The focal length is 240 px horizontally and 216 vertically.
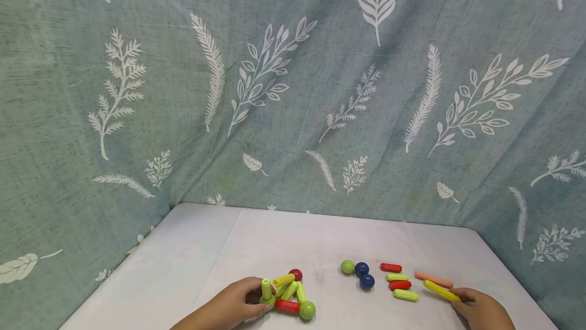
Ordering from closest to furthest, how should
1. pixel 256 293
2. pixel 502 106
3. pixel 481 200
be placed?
pixel 256 293 < pixel 502 106 < pixel 481 200

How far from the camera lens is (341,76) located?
0.61 meters

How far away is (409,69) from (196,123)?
57.6 centimetres

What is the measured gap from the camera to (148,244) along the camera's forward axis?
2.217 ft

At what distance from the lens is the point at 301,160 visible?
28.63 inches

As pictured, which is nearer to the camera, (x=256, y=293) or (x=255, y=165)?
(x=256, y=293)

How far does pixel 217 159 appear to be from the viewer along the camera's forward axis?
774 millimetres

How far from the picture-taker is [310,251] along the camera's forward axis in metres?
0.67

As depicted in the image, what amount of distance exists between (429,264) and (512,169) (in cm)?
37.0

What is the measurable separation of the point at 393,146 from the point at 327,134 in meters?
0.20

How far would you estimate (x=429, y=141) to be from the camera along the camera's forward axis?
2.202ft

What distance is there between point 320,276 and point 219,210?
0.41 metres

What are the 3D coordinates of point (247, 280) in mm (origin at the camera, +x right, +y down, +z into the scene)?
(-91, 260, 499)

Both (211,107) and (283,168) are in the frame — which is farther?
(283,168)

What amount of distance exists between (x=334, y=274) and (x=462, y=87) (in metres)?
0.63

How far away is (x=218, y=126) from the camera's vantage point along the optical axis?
27.52 inches

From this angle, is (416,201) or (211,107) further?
(416,201)

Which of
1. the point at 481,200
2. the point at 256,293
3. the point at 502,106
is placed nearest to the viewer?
the point at 256,293

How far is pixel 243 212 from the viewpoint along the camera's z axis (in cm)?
81.0

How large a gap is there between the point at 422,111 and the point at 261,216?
0.60m

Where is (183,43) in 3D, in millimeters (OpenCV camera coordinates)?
(-238, -292, 533)

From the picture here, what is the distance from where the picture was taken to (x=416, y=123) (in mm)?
651

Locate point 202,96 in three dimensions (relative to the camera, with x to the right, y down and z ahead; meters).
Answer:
(-0.223, -0.188, 0.607)
